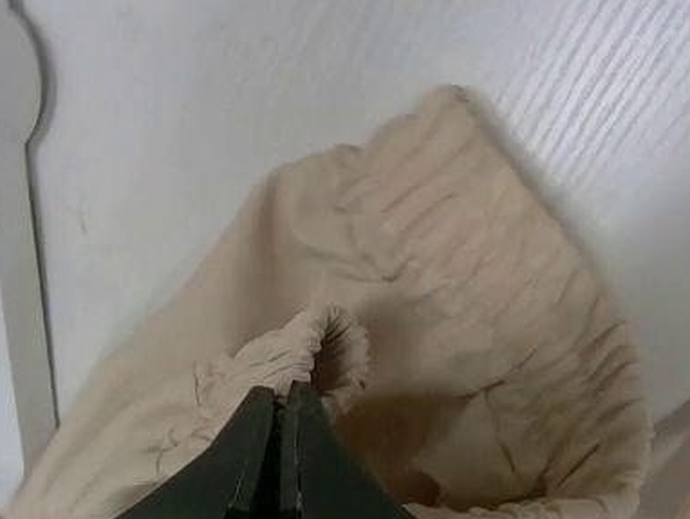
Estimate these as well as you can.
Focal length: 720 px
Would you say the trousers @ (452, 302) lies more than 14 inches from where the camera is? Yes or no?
No

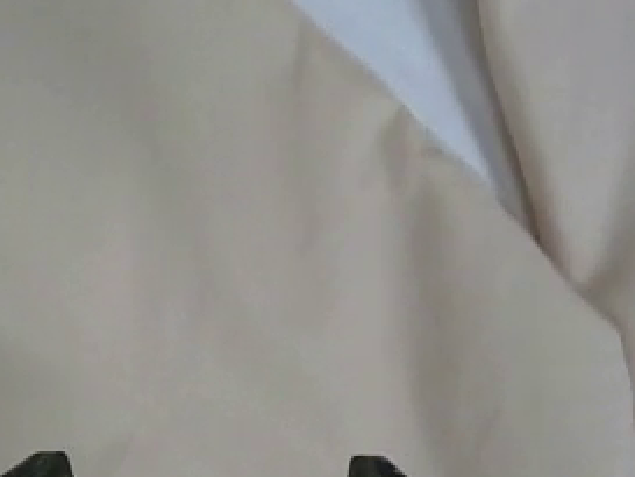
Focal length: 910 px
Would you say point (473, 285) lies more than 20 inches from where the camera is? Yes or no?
No

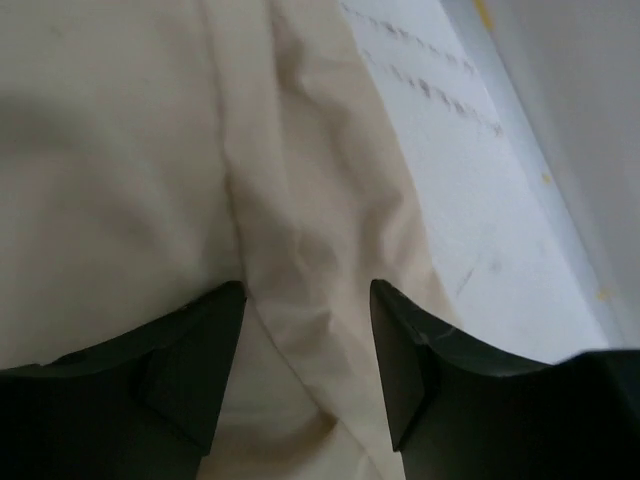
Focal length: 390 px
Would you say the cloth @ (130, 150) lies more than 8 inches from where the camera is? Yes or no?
No

